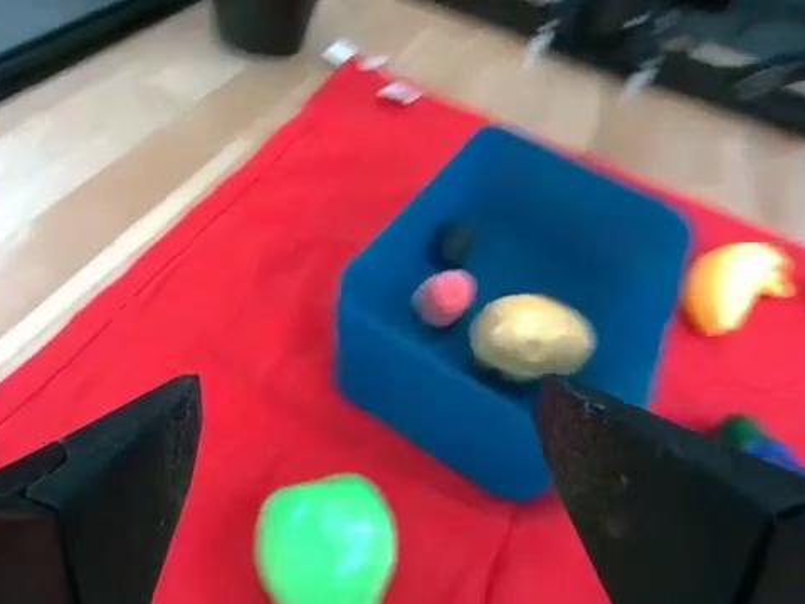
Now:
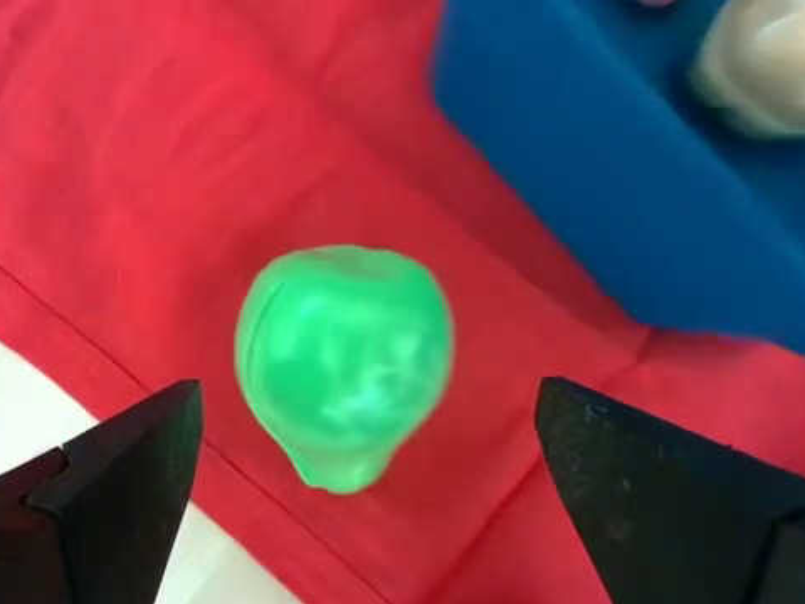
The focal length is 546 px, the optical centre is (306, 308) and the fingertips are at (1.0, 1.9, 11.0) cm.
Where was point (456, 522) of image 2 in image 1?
out of view
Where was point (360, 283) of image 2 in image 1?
[331, 487]
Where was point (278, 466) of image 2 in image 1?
out of view
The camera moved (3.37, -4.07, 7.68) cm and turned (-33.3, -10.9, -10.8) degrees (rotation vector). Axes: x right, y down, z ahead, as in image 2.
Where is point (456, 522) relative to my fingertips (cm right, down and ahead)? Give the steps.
Same point in image 1: out of view, so can't triangulate
Estimated depth: about 14.7 cm
Right of the camera = (x - centre x) * depth / focal length = (456 - 306) * 14.7 / 546 = 4.0 cm
Down from the camera = (y - centre y) * depth / focal length = (522 - 308) * 14.7 / 546 = 5.8 cm
Offset = (right, down, depth) - fingertips = (4.0, 5.8, 14.7) - (1.0, 1.9, 11.0) = (3.0, 3.9, 3.7) cm
Is that point where the fingertips would close? no
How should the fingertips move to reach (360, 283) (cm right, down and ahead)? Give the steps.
Same point in image 1: (331, 487)
Lens distortion: small
Without the rotation = (331, 487) rotated by (33.3, 10.9, 10.8) degrees = (434, 173)
Parallax in y = 173 - 283 = -110 px
Pixels from centre = 173 - 308 = -135 px
Depth = (focal length * move down - pixels from centre * move ahead) / parallax = (546 * (-4.07) - (-135) * 7.68) / (-110) = (-2222.22 - (-1036.8)) / (-110) = -1185.42 / (-110) = 10.8 cm
Right of the camera = (x - centre x) * depth / focal length = (360 - 306) * 10.8 / 546 = 1.1 cm
Down from the camera = (y - centre y) * depth / focal length = (283 - 308) * 10.8 / 546 = -0.5 cm
Offset = (right, down, depth) - fingertips = (1.1, -0.5, 10.8) - (1.0, 1.9, 11.0) = (0.1, -2.4, -0.2) cm
Is that point where the fingertips would close? no
